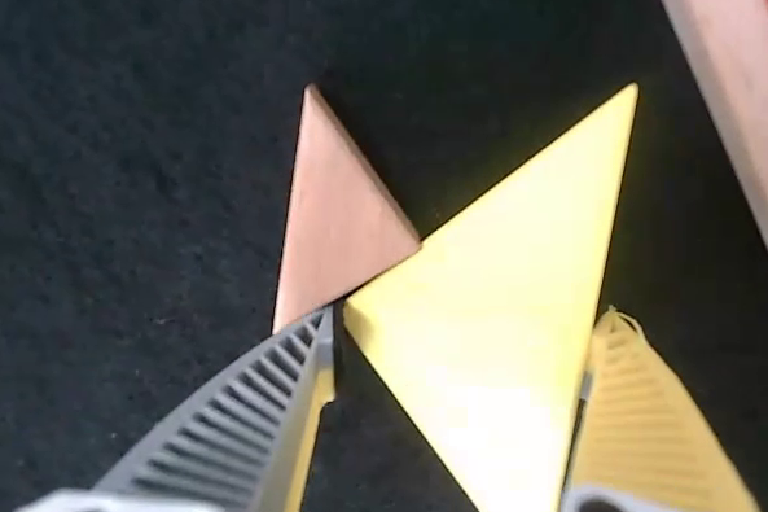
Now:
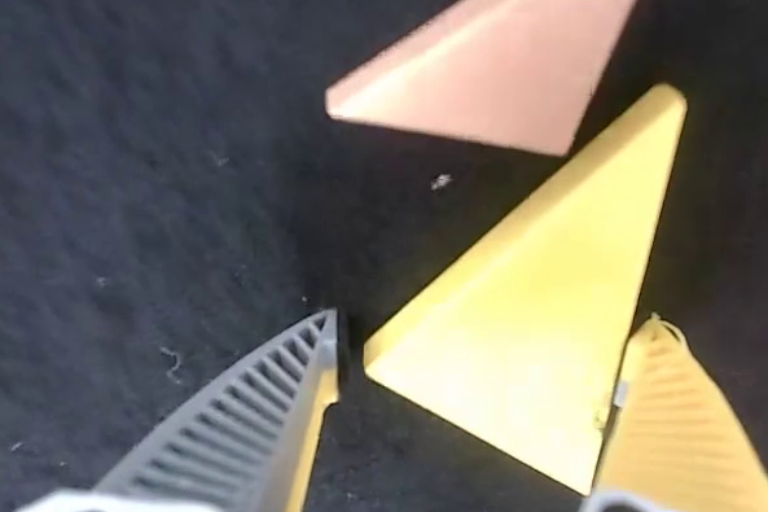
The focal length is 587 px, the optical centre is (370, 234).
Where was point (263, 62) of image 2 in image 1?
[161, 241]
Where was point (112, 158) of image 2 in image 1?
[89, 337]
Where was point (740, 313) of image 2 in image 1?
[656, 328]
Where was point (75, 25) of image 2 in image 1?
[41, 255]
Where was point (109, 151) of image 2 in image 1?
[86, 332]
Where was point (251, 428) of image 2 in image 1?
moved
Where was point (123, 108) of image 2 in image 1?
[85, 299]
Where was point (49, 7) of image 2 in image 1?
[23, 248]
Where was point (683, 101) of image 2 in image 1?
moved
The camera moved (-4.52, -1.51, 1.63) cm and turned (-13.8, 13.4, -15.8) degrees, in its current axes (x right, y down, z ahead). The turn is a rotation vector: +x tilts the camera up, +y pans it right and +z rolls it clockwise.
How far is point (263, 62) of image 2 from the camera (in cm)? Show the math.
In image 1: (161, 241)
Lens distortion: small
Corrected for the turn = (161, 241) rotated by (13.8, -13.4, 15.8) degrees = (6, 1)
Disparity in x = 6 - 263 = -257 px
Pixels from centre = 6 - 370 = -364 px
Depth = (focal length * move right - pixels from centre * move ahead) / disparity = (587 * (-4.52) - (-364) * 1.63) / (-257) = (-2653.24 - (-593.32)) / (-257) = -2059.92 / (-257) = 8.0 cm
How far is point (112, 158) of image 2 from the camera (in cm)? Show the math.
In image 1: (89, 337)
Lens distortion: small
Corrected for the turn = (89, 337) rotated by (13.8, -13.4, 15.8) degrees = (-106, 86)
Disparity in x = -106 - 112 = -218 px
Pixels from centre = -106 - 370 = -476 px
Depth = (focal length * move right - pixels from centre * move ahead) / disparity = (587 * (-4.52) - (-476) * 1.63) / (-218) = (-2653.24 - (-775.88)) / (-218) = -1877.36 / (-218) = 8.6 cm
